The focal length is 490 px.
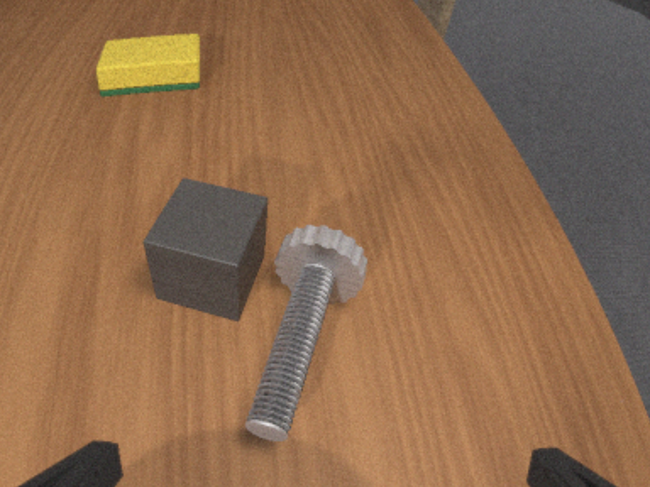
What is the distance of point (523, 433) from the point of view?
232 millimetres

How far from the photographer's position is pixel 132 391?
0.221 metres

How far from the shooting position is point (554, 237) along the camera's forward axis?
0.340 m

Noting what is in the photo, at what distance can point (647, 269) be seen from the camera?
148.0cm

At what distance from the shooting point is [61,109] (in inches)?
14.54

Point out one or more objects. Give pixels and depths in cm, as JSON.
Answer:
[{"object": "cube", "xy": [207, 247], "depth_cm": 22.5}, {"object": "bolt", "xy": [303, 318], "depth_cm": 22.4}, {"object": "sponge", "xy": [149, 65], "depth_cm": 37.4}]

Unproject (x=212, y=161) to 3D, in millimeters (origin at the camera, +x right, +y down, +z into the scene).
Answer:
(-81, -60, 342)

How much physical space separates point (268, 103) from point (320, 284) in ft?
0.712

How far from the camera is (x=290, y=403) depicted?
199mm

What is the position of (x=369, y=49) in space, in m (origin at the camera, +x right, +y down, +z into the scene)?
(0.048, -0.211, 0.500)

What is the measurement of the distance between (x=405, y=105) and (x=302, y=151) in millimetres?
126

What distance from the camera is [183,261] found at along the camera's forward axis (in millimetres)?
227

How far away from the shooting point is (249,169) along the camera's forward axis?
340 millimetres
